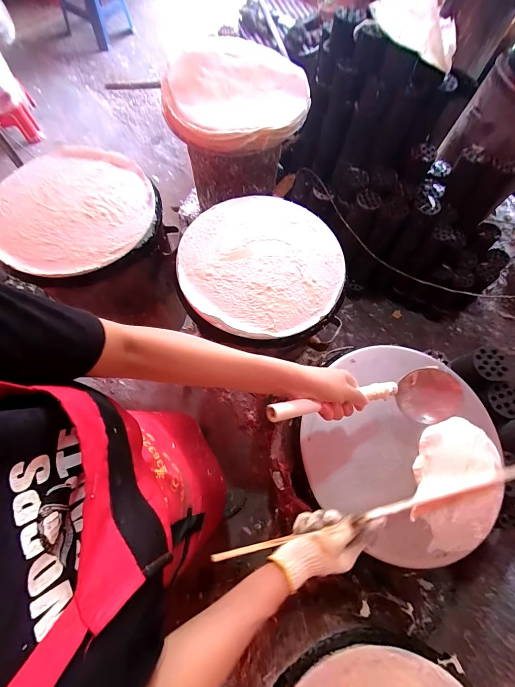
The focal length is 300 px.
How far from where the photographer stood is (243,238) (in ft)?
2.337

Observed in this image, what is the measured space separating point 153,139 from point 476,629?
2898mm

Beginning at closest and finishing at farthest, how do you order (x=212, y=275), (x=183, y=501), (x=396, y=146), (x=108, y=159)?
(x=183, y=501), (x=212, y=275), (x=108, y=159), (x=396, y=146)

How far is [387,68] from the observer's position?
3.455 feet

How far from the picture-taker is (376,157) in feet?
4.774

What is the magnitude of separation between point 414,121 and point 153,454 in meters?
1.540

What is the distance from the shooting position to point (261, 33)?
154.3cm

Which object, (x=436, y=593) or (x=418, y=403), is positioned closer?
(x=418, y=403)

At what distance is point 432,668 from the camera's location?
45.7 centimetres

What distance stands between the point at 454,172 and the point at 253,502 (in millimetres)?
1604

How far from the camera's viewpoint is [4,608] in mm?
181

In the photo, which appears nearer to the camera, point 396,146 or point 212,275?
point 212,275

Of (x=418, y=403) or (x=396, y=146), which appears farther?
(x=396, y=146)

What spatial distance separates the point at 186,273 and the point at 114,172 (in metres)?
0.333

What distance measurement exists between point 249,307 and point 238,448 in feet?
3.029

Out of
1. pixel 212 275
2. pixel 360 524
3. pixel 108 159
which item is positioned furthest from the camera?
pixel 108 159

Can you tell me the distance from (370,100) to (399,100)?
0.107 m

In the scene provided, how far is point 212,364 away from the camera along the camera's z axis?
0.373 meters

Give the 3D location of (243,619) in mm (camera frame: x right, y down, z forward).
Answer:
(-16, 328, 361)

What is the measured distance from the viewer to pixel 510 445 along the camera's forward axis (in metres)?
0.750

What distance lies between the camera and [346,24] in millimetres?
1080

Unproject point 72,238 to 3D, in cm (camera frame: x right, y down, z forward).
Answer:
(-41.0, -23.2, 67.0)

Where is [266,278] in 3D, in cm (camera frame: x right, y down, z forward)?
(1.9, -14.5, 67.4)
